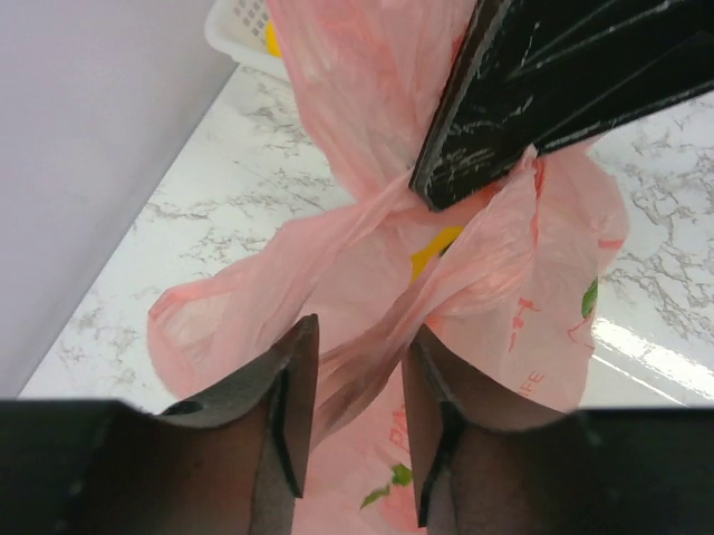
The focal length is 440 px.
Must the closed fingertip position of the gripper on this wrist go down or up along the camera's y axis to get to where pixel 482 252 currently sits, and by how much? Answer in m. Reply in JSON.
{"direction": "up", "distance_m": 0.024}

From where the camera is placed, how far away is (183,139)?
1.867 ft

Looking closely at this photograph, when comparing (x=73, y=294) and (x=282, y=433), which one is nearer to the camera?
(x=282, y=433)

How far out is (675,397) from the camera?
32.4cm

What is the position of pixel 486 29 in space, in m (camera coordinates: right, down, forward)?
(0.026, -0.050, 0.091)

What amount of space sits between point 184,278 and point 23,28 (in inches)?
10.85

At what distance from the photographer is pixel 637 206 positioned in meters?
0.37

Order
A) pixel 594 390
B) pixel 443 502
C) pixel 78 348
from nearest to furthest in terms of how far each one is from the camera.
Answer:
pixel 443 502
pixel 594 390
pixel 78 348

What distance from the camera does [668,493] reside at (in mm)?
30

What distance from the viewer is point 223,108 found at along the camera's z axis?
0.56 meters

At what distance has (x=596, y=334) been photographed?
0.35 m

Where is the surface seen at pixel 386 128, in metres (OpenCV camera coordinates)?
(0.006, -0.037, 0.116)

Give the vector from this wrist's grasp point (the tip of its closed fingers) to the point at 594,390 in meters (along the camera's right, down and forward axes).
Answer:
(0.184, 0.077, 0.193)

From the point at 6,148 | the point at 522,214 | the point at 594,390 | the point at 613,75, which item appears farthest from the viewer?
the point at 6,148

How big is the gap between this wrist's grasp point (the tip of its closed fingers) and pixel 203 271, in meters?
0.40

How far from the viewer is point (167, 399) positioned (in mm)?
470

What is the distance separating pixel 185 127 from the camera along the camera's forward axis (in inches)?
22.33

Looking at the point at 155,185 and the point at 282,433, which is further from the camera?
the point at 155,185

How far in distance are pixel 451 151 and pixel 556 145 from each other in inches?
1.06

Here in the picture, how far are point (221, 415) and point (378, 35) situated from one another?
0.09m

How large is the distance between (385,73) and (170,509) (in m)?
0.10

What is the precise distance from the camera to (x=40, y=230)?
0.49m

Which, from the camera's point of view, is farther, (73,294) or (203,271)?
(73,294)

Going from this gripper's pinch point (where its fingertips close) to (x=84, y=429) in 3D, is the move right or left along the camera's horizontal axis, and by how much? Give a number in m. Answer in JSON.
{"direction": "left", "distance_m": 0.020}

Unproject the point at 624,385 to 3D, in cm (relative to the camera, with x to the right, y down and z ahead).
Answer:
(20.3, 9.0, 33.7)

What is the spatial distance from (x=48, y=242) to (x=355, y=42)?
0.54m
